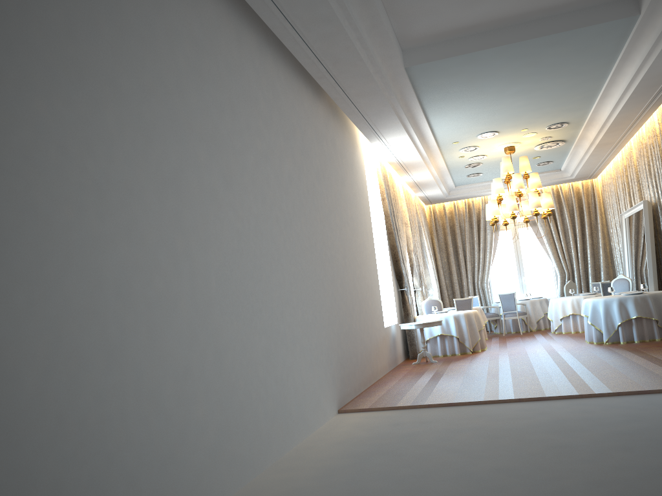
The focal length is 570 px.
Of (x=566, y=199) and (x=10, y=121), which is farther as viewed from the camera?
(x=566, y=199)

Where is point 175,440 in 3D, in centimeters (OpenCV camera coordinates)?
(-96, 119, 355)

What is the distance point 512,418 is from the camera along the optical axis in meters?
5.56

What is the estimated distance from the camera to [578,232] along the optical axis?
16.6m

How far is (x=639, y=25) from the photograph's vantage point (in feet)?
23.5

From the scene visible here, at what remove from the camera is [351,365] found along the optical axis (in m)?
7.73

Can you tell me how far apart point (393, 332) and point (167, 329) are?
7.74 m

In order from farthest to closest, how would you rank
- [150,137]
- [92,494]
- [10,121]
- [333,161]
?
1. [333,161]
2. [150,137]
3. [92,494]
4. [10,121]

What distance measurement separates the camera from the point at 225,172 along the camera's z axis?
4.78m

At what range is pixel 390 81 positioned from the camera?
7.87 metres

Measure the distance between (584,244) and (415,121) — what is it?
30.5 ft

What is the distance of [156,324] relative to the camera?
354 centimetres

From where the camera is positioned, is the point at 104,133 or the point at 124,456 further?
the point at 104,133

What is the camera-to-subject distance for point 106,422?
2984 millimetres

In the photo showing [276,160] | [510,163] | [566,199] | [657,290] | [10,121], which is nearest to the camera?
[10,121]

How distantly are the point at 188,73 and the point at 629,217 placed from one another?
11.5 meters

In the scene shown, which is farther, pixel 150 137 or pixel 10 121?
pixel 150 137

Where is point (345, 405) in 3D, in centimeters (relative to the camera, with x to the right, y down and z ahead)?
(18, 196, 715)

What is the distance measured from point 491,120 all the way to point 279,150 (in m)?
5.83

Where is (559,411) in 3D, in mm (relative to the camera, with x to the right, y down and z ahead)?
(2247, 1605, 5637)

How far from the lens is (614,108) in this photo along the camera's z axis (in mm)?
10065

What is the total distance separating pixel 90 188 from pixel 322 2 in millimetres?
3246

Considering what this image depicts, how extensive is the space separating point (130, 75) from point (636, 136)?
1156cm
